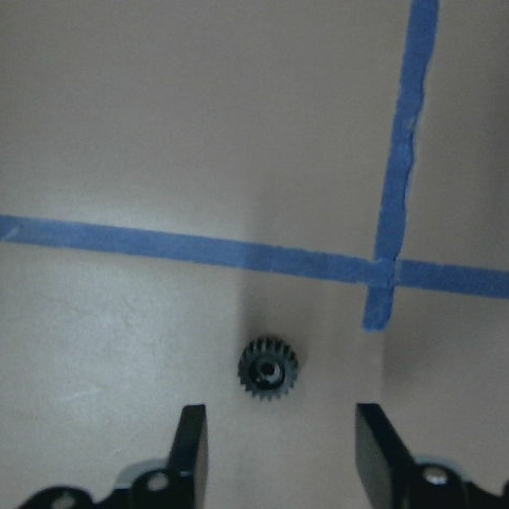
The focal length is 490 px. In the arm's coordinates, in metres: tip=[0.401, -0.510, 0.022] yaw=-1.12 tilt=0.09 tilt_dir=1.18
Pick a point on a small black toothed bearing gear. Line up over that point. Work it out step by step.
Small black toothed bearing gear: pixel (267, 369)
Where the gripper would land: (279, 403)
Gap right in the image ≈ -0.004 m
Gap up in the image ≈ 0.014 m
Image right, in the arm's axes = (cos(yaw), sin(yaw)) = (cos(-1.12), sin(-1.12)) = (0.436, -0.900)
Image up, in the arm's axes = (-sin(yaw), cos(yaw)) = (0.900, 0.436)
Move = gap right × image right + gap up × image up = -0.004 × (0.436, -0.900) + 0.014 × (0.900, 0.436) = (0.011, 0.010) m
Goal = tip + move = (0.401, -0.510) + (0.011, 0.010) = (0.412, -0.500) m
Length of the move = √(0.011² + 0.010²) = 0.015 m
Lined up already (within 0.02 m)? 0.015 < 0.02, so yes
